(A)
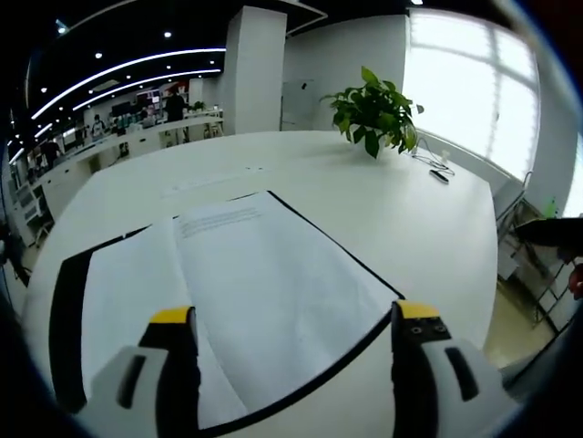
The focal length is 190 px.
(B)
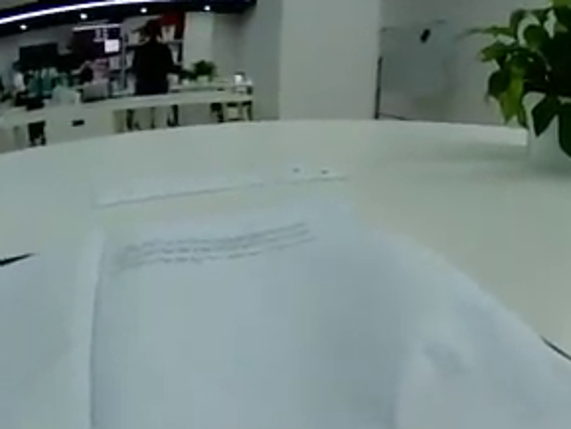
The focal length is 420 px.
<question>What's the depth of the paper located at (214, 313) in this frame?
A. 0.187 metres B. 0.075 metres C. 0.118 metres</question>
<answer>A</answer>
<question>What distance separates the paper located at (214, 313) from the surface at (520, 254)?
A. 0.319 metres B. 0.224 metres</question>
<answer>B</answer>
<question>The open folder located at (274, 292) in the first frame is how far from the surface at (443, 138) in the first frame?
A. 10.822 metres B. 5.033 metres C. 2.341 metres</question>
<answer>C</answer>
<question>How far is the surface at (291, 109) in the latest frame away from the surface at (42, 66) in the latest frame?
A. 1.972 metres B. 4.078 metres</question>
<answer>B</answer>
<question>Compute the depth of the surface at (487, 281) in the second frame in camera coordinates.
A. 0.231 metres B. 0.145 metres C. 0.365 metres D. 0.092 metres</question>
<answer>A</answer>
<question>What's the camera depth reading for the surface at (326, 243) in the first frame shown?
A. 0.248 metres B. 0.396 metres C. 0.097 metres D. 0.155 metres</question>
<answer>A</answer>
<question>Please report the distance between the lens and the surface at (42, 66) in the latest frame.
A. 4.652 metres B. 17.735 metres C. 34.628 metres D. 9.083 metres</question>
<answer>A</answer>
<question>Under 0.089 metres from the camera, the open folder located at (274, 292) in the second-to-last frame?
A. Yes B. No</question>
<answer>B</answer>
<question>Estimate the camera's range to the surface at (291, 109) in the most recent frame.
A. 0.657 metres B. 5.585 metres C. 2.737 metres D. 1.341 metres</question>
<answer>C</answer>
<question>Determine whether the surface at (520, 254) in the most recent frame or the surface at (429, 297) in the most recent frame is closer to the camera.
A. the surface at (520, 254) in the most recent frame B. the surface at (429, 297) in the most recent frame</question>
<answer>B</answer>
